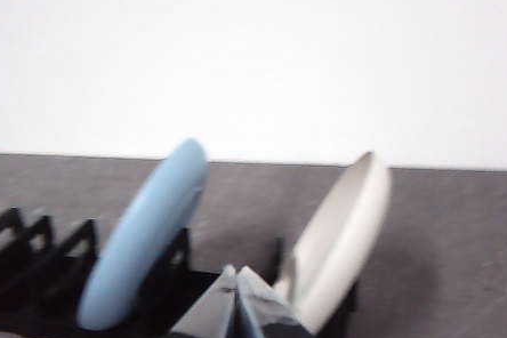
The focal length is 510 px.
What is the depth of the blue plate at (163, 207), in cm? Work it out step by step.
Actual span ~ 18.4 cm
Edge pixels: (84, 327), (201, 147)
Apparent span = sqrt((201 - 84)**2 + (327 - 147)**2) = 215 px
Depth = focal length * actual span / apparent span = 510 * 18.4 / 215 = 43.6 cm
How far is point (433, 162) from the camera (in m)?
0.77
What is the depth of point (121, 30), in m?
0.80
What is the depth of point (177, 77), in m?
0.82
